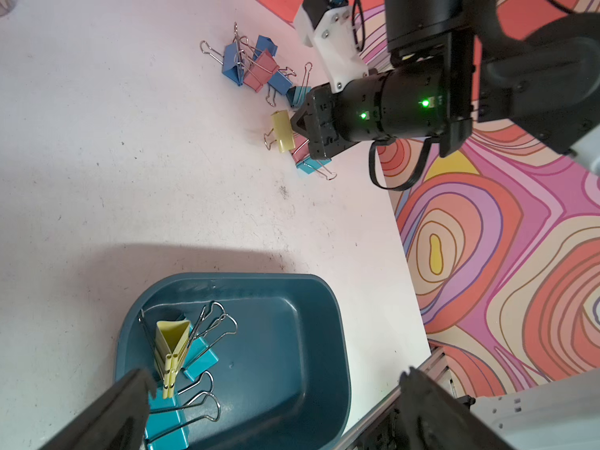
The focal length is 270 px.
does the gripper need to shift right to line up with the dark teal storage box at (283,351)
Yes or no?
yes
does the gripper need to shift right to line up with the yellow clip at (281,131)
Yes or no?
yes
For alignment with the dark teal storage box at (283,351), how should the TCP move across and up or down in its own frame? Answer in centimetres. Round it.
1 right and 19 down
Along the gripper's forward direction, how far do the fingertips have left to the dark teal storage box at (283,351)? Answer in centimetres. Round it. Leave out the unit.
18
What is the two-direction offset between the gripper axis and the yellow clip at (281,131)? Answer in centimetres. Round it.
1 right and 4 up
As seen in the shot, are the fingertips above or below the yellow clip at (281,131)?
below
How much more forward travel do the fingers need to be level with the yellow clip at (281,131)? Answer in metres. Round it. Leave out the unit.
0.34
